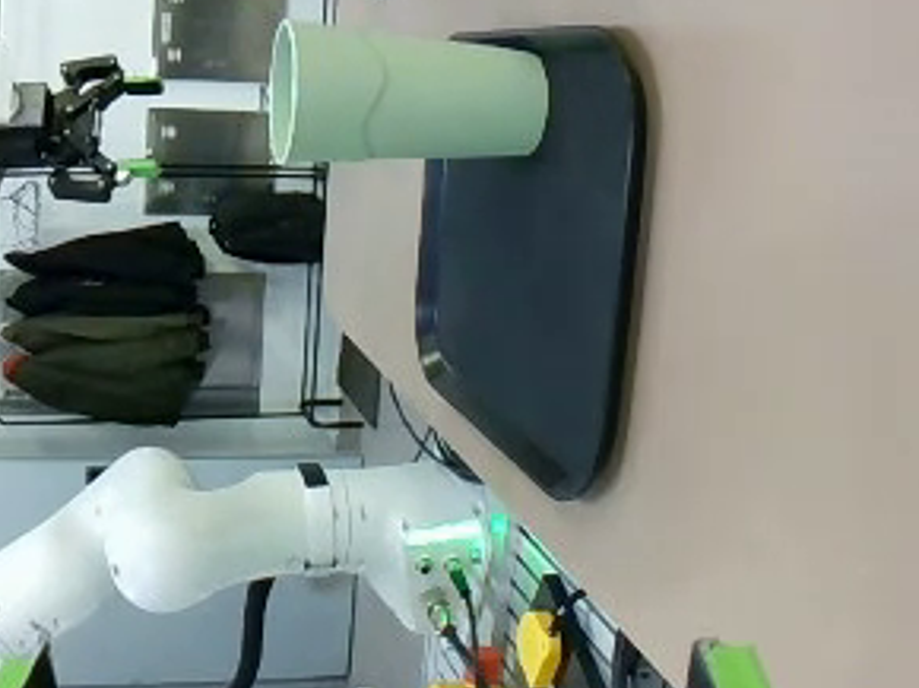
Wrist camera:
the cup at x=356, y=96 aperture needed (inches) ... 2.7
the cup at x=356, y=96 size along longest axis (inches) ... 6.7
